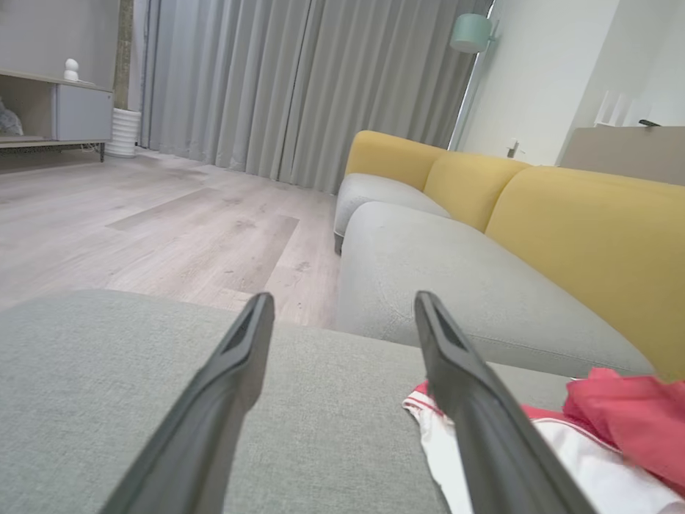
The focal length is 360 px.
Input: Please report the distance between the lens and the spot at [370, 211].
A) 136 centimetres B) 68 centimetres C) 270 centimetres D) 34 centimetres
Output: A)
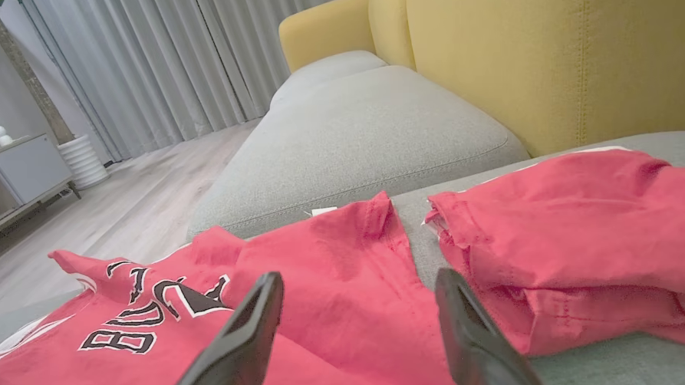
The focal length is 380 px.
Input: Please report the distance between the lens and the spot at [544, 249].
A) 10 centimetres B) 5 centimetres C) 17 centimetres
Output: C)
